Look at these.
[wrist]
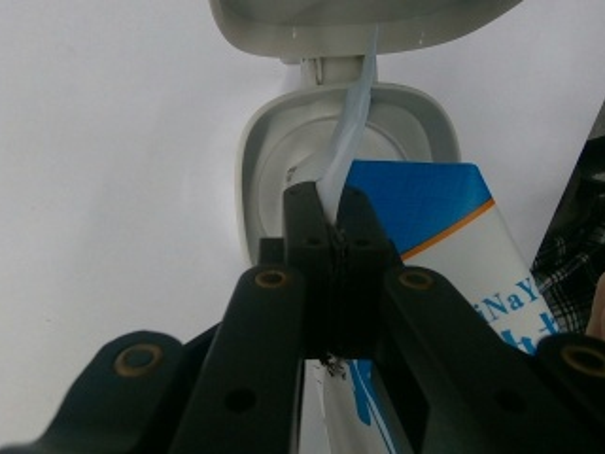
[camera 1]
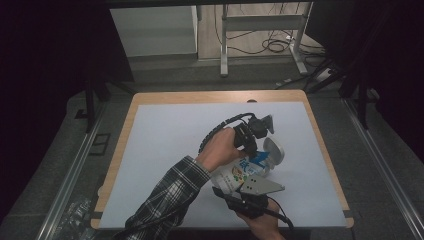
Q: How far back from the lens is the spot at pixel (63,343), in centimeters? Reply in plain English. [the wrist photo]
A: The distance from the camera to the spot at pixel (63,343) comes out to 22.3cm.
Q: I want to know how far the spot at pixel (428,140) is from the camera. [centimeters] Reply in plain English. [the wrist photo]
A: The estimated depth of the spot at pixel (428,140) from the camera is 14.8cm.
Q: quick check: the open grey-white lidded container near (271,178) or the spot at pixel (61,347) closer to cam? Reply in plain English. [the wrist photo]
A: Between the open grey-white lidded container near (271,178) and the spot at pixel (61,347), the lens is nearest to the open grey-white lidded container near (271,178).
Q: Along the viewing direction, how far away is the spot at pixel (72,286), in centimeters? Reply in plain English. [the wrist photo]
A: Relative to the camera, the spot at pixel (72,286) sits at a depth of 22.1cm.
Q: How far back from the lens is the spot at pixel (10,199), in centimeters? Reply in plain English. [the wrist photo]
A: The spot at pixel (10,199) is at a depth of 21.2cm.
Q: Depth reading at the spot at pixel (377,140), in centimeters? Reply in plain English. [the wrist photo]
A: Measured from the camera, the spot at pixel (377,140) is 15.2cm away.
